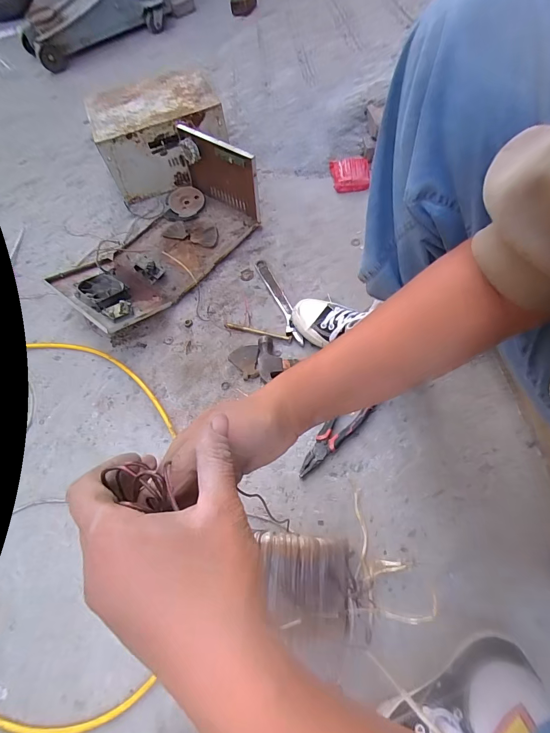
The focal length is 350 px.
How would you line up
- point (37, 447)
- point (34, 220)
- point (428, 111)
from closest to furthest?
point (428, 111) < point (37, 447) < point (34, 220)

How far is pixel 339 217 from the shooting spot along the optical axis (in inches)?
33.44

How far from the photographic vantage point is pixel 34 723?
450 mm

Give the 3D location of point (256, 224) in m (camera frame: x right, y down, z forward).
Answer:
(-0.045, -0.339, 0.840)

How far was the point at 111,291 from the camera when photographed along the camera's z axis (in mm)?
696

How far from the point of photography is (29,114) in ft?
3.566

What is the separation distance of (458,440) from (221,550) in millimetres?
538

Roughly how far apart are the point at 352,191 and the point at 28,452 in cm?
89.4

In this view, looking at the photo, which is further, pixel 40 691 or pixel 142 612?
pixel 40 691

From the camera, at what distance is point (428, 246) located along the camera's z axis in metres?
0.381

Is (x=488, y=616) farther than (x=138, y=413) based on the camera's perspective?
No

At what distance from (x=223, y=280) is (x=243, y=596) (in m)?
0.698

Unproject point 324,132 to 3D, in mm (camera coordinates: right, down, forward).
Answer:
(125, -597, 897)

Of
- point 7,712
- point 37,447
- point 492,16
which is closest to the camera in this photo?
point 492,16

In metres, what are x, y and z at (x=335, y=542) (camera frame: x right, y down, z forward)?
(0.092, 0.267, 0.535)

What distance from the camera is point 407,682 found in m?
0.444

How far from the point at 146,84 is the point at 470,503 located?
3.568ft

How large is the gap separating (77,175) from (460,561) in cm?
122.2

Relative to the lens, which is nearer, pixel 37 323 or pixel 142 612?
pixel 142 612

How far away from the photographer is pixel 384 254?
1.483 feet

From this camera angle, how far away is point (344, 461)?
0.588m

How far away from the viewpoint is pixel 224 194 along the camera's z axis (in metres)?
0.842

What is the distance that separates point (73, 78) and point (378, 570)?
5.309 ft
